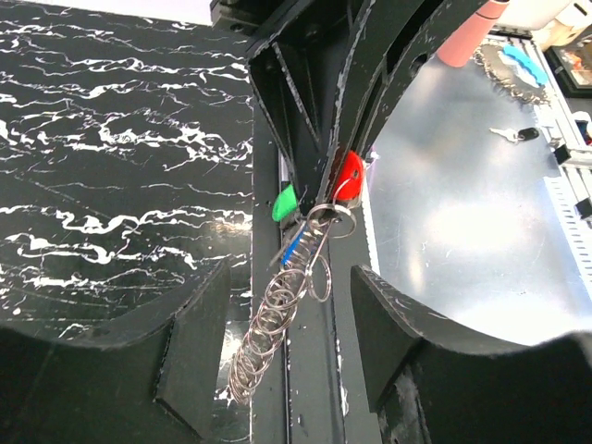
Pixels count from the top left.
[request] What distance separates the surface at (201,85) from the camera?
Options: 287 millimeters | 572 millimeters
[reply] 572 millimeters
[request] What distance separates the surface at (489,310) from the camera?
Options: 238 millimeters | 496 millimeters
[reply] 496 millimeters
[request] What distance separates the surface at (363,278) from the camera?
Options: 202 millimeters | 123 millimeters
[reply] 123 millimeters
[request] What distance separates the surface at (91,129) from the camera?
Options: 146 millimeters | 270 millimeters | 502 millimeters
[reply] 502 millimeters
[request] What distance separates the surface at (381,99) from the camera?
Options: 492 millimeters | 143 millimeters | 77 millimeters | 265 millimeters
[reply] 143 millimeters
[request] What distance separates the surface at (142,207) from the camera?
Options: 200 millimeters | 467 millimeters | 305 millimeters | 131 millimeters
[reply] 467 millimeters
